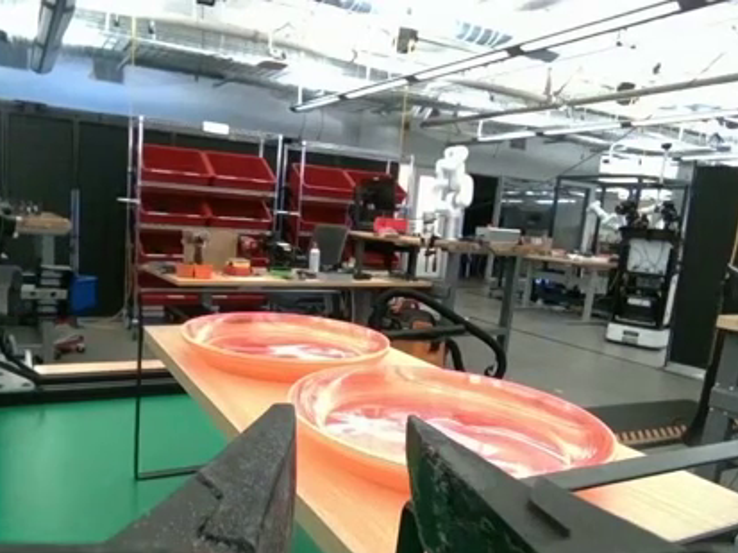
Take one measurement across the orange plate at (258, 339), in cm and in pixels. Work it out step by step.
Physical size ≈ 15.5 cm
Opposite edges: (193, 347), (388, 347)
Apparent size = 388 - 193 = 195 px
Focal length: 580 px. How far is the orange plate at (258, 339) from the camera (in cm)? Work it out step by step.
Depth = focal length * physical size / apparent size = 580 * 15.5 / 195 = 46.1 cm
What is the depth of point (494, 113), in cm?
514.7
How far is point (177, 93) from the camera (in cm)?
504.3
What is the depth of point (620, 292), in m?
5.287
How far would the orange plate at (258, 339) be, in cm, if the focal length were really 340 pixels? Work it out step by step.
Depth = focal length * physical size / apparent size = 340 * 15.5 / 195 = 27.0 cm
